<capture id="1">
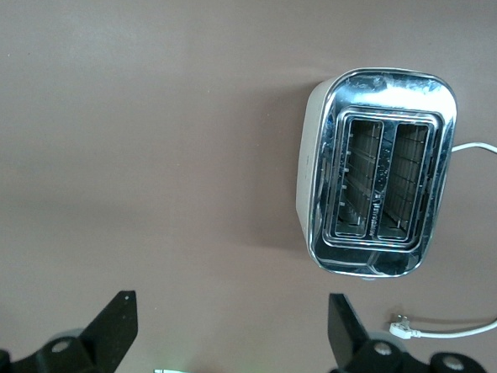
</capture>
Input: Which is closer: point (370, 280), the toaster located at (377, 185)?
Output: The toaster located at (377, 185).
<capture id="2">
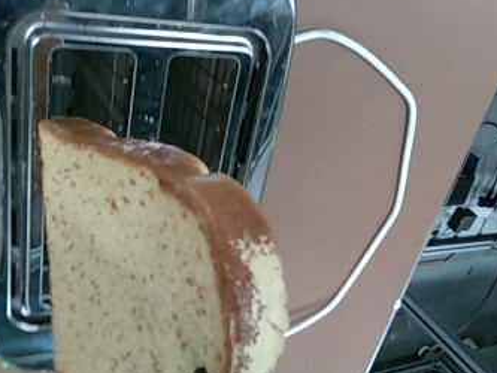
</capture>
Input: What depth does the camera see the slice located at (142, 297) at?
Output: About 17.1 cm.
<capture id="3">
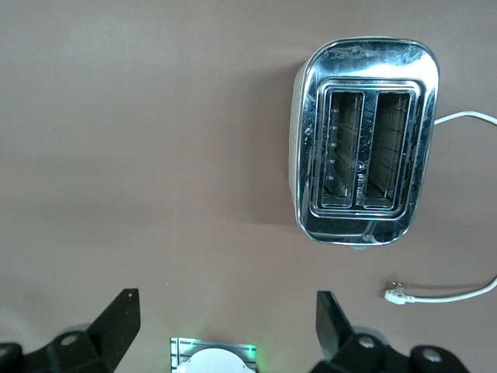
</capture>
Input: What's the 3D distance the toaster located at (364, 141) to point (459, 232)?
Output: About 37.1 cm.
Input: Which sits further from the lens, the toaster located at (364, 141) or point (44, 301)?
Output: Point (44, 301).
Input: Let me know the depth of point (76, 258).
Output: About 62.7 cm.
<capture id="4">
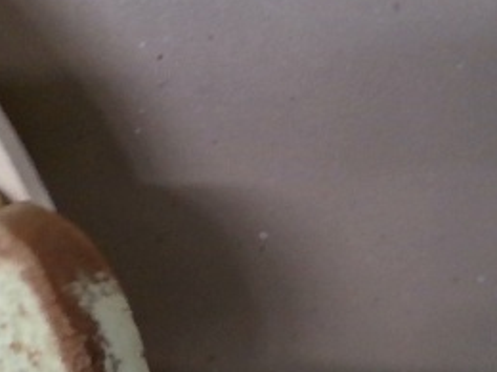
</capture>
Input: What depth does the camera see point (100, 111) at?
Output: About 18.8 cm.
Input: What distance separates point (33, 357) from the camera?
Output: About 14.0 cm.
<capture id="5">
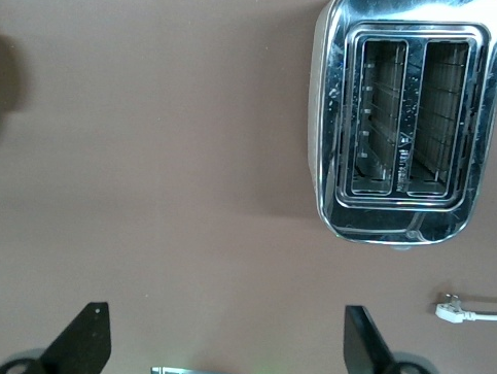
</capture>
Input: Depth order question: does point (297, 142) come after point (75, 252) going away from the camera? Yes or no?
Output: No.
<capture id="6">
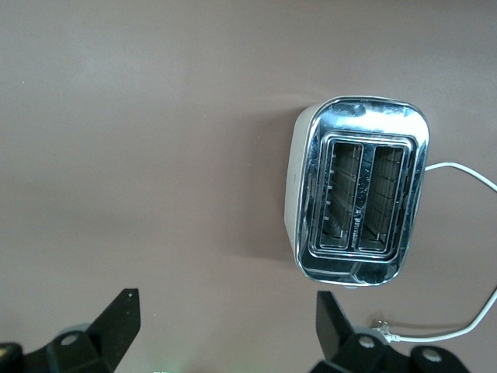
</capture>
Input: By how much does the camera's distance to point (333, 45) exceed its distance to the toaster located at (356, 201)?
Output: About 13.4 cm.
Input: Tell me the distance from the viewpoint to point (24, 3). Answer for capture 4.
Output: About 18.5 cm.
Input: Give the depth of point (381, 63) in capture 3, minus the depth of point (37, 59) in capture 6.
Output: -20.4 cm.
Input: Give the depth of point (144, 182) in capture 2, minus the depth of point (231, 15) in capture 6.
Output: -34.6 cm.
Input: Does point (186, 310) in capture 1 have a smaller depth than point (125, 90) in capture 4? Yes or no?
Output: No.
